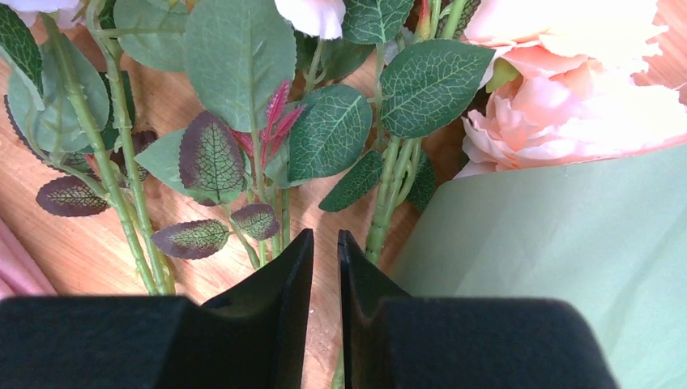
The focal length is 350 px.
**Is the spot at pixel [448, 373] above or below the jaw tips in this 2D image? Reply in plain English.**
In the 2D image, the spot at pixel [448, 373] is below the jaw tips.

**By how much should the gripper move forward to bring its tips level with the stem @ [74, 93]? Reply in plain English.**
For the fingertips to be even with the stem @ [74, 93], the arm must advance 3 centimeters.

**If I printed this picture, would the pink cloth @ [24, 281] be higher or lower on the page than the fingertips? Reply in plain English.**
In the picture, the pink cloth @ [24, 281] appears lower than the fingertips.

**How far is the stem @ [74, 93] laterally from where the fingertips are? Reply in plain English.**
Taken left-right from the claw, the stem @ [74, 93] is located 10 centimeters to the left.

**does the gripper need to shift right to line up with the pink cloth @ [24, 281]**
No

